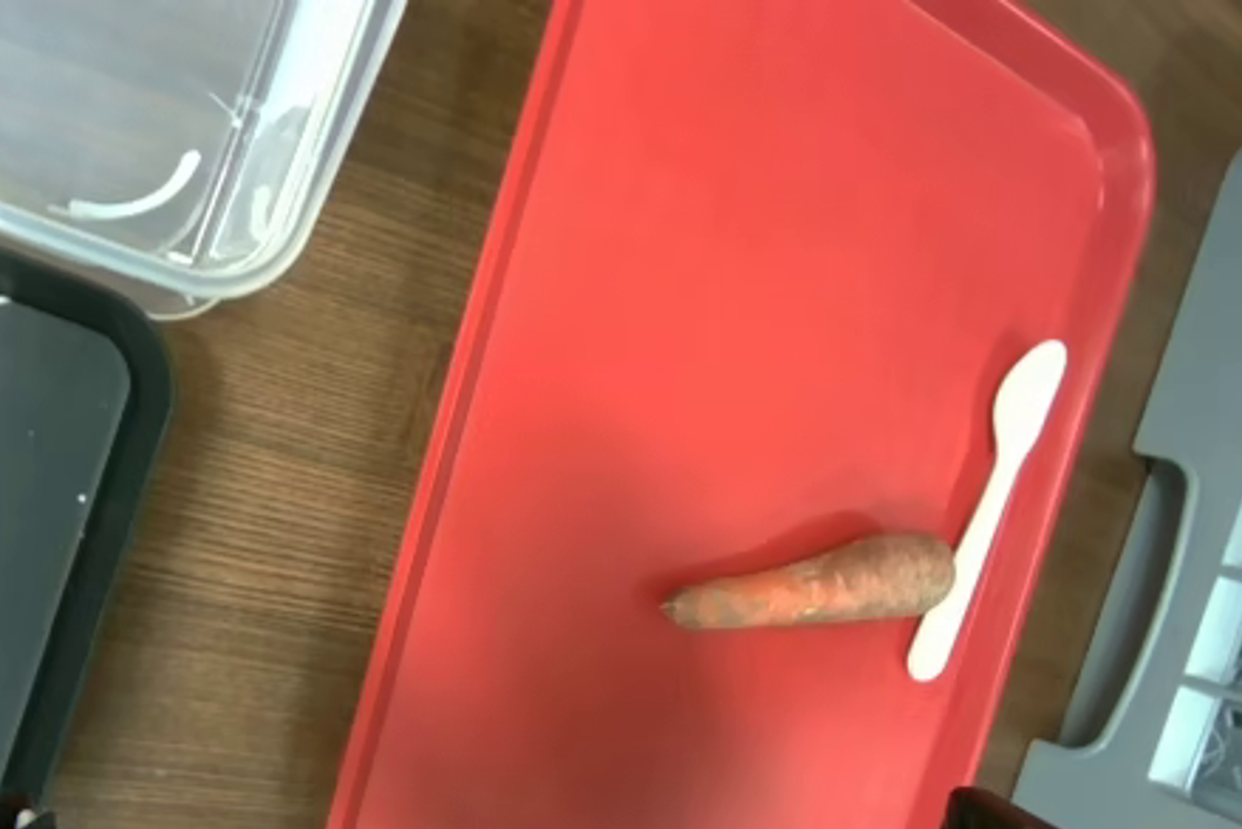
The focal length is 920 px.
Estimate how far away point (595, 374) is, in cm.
32.4
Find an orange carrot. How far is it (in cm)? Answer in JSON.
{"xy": [881, 578], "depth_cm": 35.5}
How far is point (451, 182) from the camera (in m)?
0.296
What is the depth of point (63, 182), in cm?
24.8
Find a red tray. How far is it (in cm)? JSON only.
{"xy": [824, 207], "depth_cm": 35.0}
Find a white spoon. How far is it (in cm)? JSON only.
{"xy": [1034, 383], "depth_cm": 39.6}
